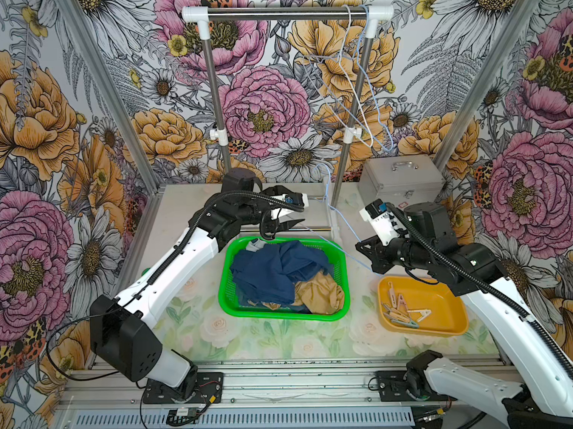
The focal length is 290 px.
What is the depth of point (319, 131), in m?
1.07
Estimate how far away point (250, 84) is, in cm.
94.2
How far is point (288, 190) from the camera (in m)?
0.70
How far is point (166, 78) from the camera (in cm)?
92.4
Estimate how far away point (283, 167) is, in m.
1.21
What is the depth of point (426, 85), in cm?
94.7
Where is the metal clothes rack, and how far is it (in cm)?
(352, 134), 81.6 cm
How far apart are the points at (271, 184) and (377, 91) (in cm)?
55.7
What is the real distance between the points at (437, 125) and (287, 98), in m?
0.57
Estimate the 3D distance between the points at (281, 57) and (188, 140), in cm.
46.8
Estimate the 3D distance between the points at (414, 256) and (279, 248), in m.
0.41
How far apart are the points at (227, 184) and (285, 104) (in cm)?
54.6
